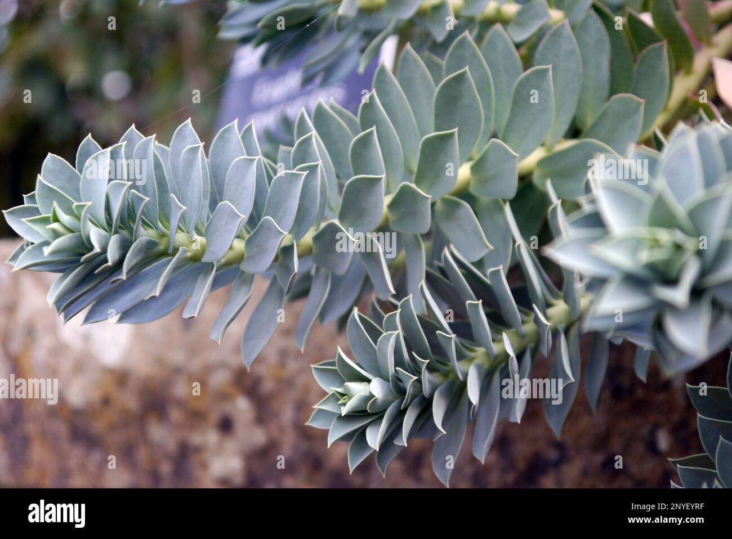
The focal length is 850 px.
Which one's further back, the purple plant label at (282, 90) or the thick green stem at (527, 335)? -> The purple plant label.
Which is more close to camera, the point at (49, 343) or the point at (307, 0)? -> The point at (307, 0).
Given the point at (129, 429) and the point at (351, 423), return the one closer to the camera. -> The point at (351, 423).
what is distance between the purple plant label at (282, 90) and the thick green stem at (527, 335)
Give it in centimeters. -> 30.5 cm.
